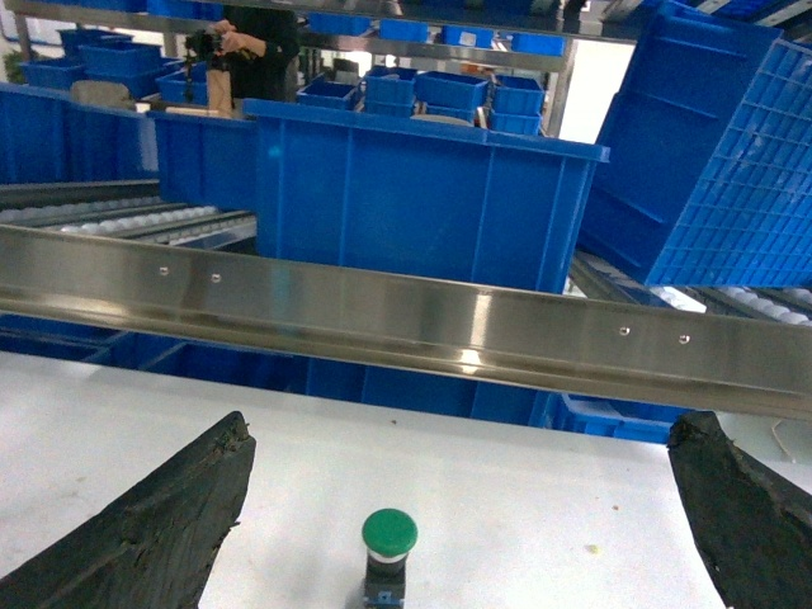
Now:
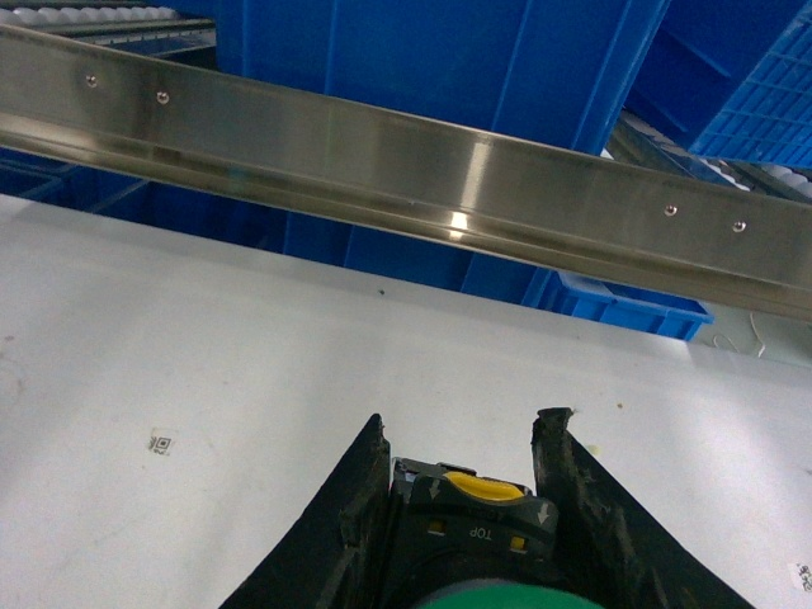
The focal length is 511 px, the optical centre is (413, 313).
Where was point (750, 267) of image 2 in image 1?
[705, 372]
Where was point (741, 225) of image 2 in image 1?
[685, 338]
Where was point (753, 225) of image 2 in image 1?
[695, 337]
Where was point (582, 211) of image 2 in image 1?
[553, 338]
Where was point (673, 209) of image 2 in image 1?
[626, 330]
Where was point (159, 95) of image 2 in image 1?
[213, 277]
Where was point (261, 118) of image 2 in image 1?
[291, 287]
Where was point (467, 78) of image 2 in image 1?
[447, 245]
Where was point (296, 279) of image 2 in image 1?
[319, 415]
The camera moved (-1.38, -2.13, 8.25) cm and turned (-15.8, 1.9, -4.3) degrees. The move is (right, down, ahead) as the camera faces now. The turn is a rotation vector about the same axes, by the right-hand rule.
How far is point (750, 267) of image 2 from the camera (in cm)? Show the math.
In image 1: (705, 372)
Lens distortion: small
Without the rotation = (705, 372) rotated by (15.8, -1.9, 4.3) degrees = (683, 251)
Disparity in x = 683 - 750 = -67 px
Pixels from centre = 683 - 413 = 270 px
Depth = (focal length · move right - pixels from centre · move ahead) / disparity = (511 · (-1.38) - 270 · 8.25) / (-67) = (-705.18 - 2227.5) / (-67) = -2932.68 / (-67) = 43.8 cm
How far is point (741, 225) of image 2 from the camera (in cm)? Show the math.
In image 1: (685, 338)
Lens distortion: small
Without the rotation = (685, 338) rotated by (15.8, -1.9, 4.3) degrees = (671, 216)
Disparity in x = 671 - 741 = -70 px
Pixels from centre = 671 - 413 = 258 px
Depth = (focal length · move right - pixels from centre · move ahead) / disparity = (511 · (-1.38) - 258 · 8.25) / (-70) = (-705.18 - 2128.5) / (-70) = -2833.68 / (-70) = 40.5 cm
